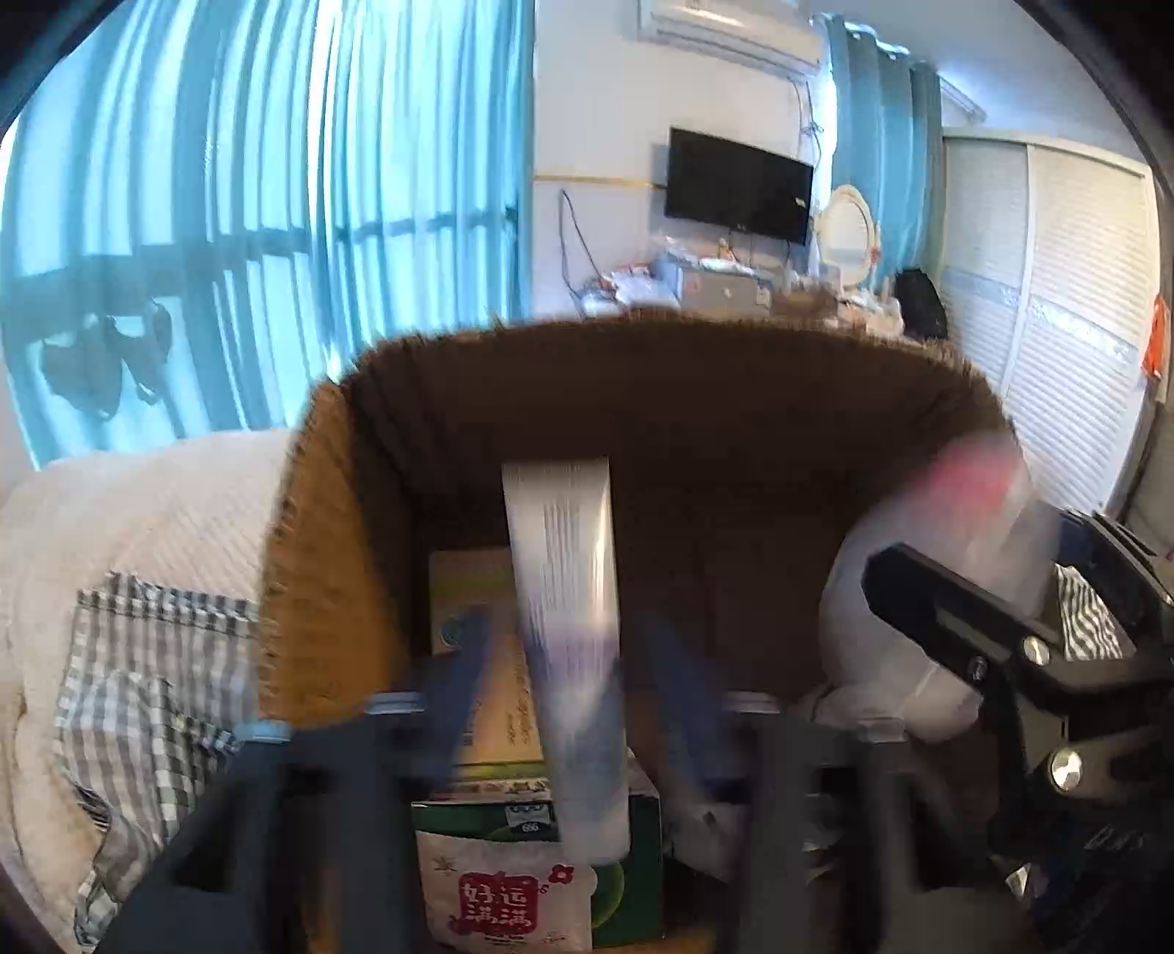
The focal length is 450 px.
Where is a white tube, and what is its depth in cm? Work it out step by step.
Position in the image: (566, 587)
Edges: (527, 666), (619, 660)
Span in the image = sqrt((619 - 527)**2 + (666 - 660)**2) = 92 px
Actual span ~ 2.1 cm
Distance from the camera = focal length * actual span / span in the image = 450 * 2.1 / 92 = 10.3 cm
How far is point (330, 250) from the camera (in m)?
1.411
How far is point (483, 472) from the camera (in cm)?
19.9
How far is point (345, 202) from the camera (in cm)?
132.6
